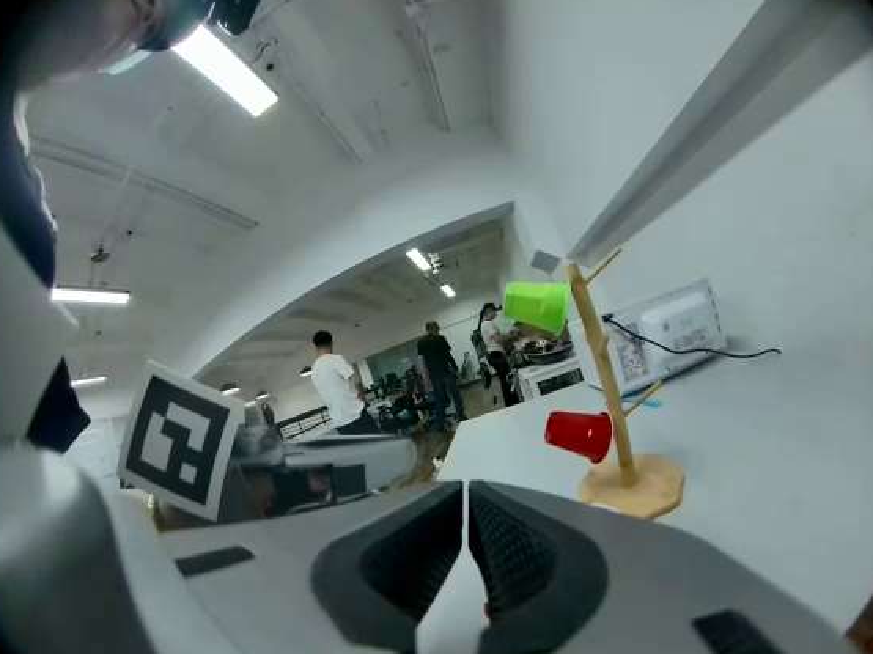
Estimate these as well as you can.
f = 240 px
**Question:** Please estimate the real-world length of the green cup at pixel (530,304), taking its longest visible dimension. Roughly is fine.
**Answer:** Around 8 centimeters

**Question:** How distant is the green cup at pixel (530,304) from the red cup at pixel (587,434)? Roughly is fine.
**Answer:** Around 18 centimeters

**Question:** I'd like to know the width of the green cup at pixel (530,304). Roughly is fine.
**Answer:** Around 5 centimeters

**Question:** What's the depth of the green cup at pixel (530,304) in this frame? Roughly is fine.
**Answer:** Around 28 centimeters

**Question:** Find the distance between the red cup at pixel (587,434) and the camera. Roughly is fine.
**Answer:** Around 28 centimeters

